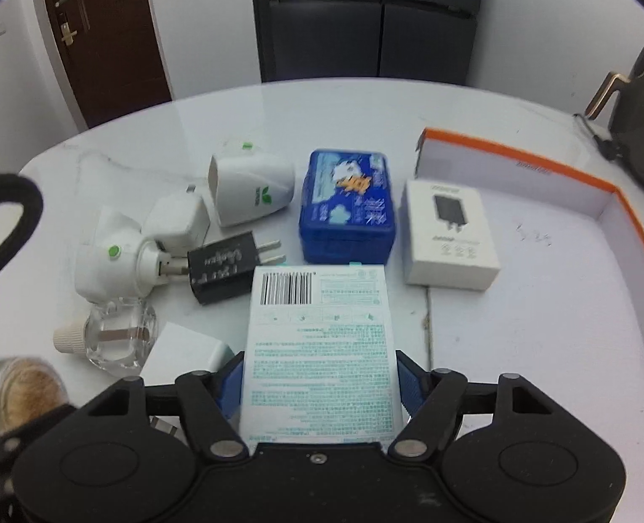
Give me the direct distance from the spot at (288,424) to the barcode near (286,289). Answer in cm. Return JSON. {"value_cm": 6.2}
For this image, determine the depth of the barcode near (286,289). Answer in cm. Return JSON. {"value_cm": 14.6}
Estimate the true distance between the spot at (470,173) and the spot at (148,114). Answer in cm. Return JSON. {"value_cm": 43.8}
How much distance separates the camera from the spot at (288,424) (cm)? Return JSON. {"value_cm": 10.4}
How far is the spot at (148,114) from me, looking through this camera (cm)? Return JSON. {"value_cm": 38.6}
